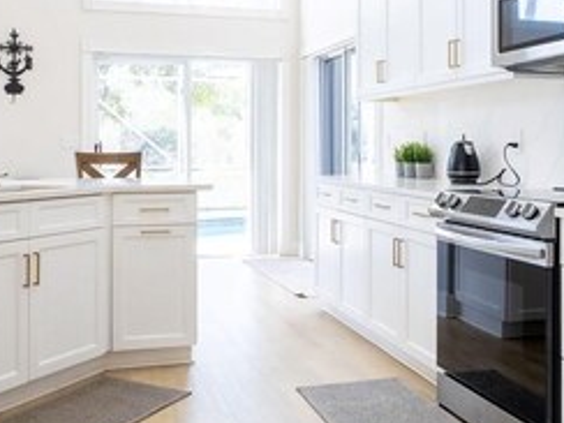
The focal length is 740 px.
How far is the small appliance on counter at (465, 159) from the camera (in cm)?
387.7
